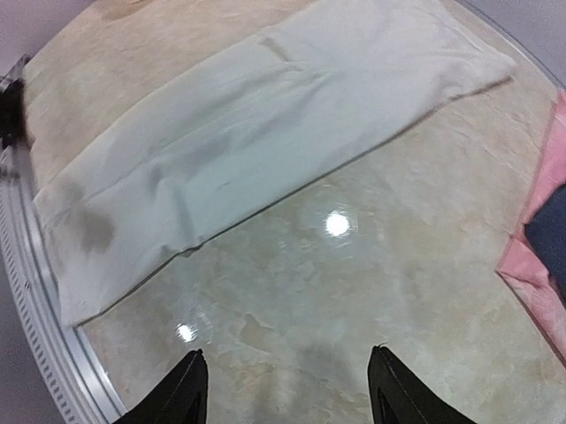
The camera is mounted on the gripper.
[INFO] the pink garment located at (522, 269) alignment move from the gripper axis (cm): right by 23.0 and down by 5.9
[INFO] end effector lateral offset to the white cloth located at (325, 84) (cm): right by 4.5
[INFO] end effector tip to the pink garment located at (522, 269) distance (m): 0.265
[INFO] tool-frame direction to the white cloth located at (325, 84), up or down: up
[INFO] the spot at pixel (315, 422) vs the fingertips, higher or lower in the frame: lower
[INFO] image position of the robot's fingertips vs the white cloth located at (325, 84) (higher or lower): lower
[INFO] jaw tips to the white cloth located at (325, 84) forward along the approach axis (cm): 28.1
